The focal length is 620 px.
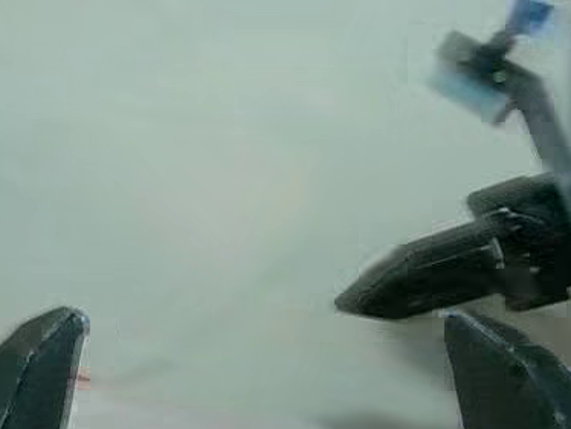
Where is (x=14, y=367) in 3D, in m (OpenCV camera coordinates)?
(-0.036, 0.020, 0.080)

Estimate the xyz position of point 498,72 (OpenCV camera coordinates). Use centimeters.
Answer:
(9.5, -6.4, 29.2)

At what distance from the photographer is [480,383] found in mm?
103

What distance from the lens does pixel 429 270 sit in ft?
0.881

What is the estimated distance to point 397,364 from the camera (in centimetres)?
30.3

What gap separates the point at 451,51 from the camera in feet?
0.980

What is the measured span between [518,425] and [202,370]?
258 millimetres

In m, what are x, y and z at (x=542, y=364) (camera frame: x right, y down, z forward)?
(0.035, 0.021, 0.090)

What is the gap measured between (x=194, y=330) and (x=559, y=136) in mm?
208

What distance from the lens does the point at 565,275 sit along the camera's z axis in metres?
0.250

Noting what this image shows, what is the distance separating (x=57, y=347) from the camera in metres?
0.093

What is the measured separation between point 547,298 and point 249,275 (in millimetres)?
174

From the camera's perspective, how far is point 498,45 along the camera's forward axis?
0.285 meters

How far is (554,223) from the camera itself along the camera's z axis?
9.78 inches

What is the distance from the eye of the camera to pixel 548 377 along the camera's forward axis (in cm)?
8.7
